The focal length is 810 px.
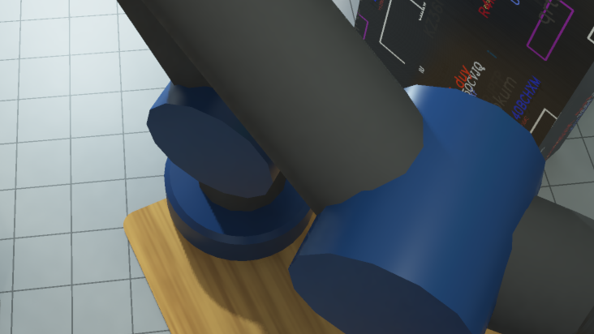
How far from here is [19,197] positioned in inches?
22.46

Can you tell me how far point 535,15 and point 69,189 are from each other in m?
0.334

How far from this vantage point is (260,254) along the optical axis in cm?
54.8

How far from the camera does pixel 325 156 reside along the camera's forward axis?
0.317m

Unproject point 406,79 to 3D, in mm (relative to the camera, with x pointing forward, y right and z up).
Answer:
(609, 82, 65)

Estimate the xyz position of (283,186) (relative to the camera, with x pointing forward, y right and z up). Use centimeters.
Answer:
(54.3, -0.9, -1.3)

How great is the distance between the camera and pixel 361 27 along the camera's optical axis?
2.014 ft

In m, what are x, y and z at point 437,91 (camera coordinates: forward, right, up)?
(0.337, 0.058, 0.031)

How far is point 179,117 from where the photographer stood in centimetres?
43.7

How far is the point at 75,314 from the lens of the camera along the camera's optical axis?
532 millimetres

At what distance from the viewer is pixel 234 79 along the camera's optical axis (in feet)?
1.054

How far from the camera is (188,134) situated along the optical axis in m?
0.448

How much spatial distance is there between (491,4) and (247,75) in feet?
0.761

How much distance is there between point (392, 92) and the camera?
326mm
